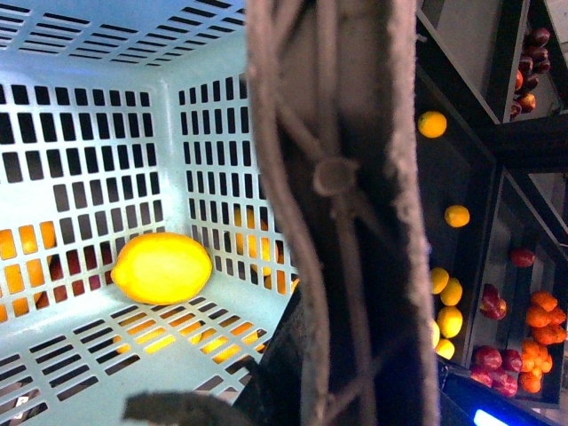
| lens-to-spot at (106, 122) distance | 28.9 centimeters |
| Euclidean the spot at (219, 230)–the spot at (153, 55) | 15.0 centimeters |
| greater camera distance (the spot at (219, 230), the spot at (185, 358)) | the spot at (219, 230) |
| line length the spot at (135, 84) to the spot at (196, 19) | 12.6 centimeters |
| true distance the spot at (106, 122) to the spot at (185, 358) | 19.8 centimeters |
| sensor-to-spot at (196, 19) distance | 20.7 centimeters |
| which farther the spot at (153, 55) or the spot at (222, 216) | the spot at (222, 216) |
